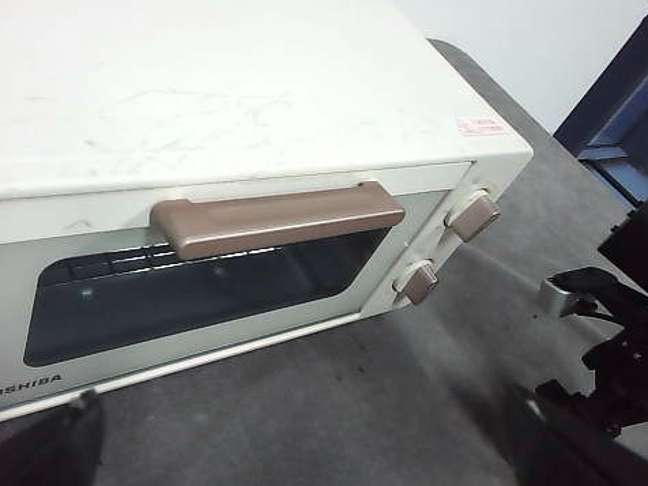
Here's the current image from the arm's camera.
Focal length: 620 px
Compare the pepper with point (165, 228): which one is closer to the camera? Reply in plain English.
This photo doesn't show any pepper.
